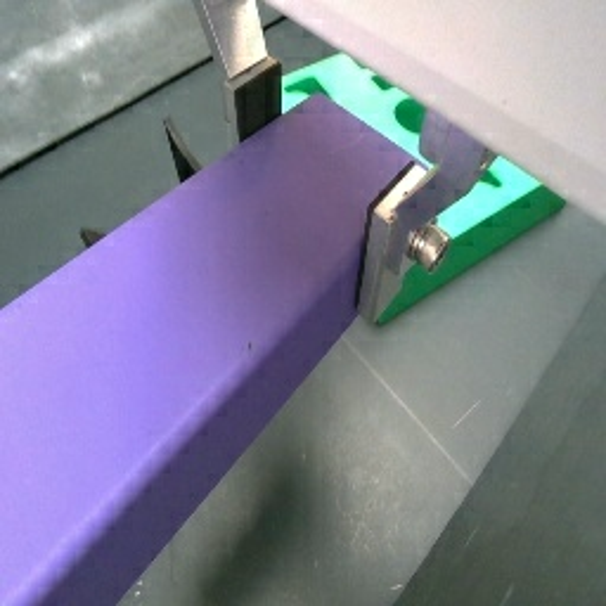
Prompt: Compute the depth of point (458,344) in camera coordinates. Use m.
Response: It's about 0.303 meters away.

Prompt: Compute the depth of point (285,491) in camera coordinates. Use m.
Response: Somewhere near 0.255 meters.

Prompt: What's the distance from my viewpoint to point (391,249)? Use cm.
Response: Close to 12.2 centimeters.

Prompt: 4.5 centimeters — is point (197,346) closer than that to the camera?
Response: No.

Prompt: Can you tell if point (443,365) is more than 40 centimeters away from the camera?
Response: No.

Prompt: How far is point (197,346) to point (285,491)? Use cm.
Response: That's roughly 17.4 centimeters.

